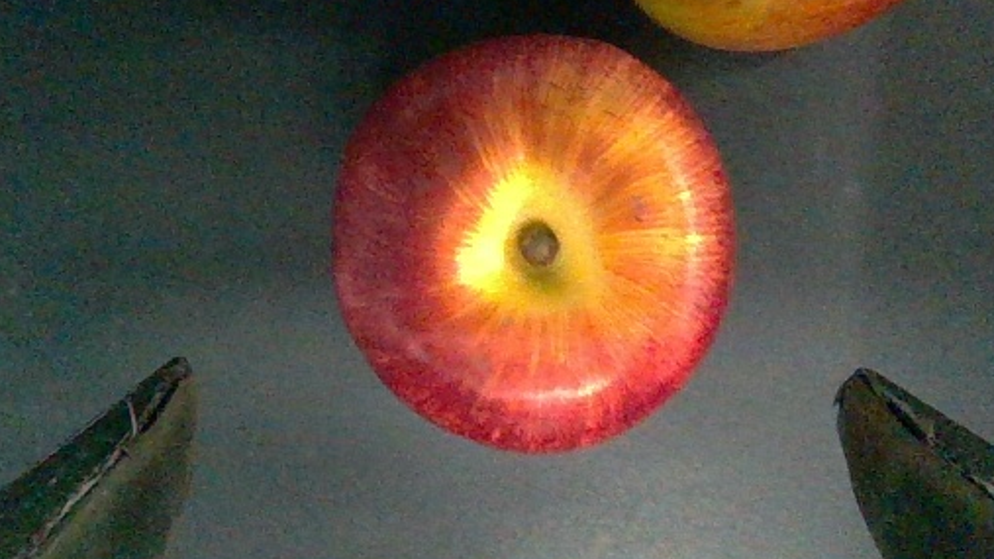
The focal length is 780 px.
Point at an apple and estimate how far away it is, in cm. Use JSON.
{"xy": [534, 246], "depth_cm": 13.3}
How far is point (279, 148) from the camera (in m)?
0.20
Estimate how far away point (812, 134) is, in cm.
19.4
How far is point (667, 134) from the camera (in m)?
0.13
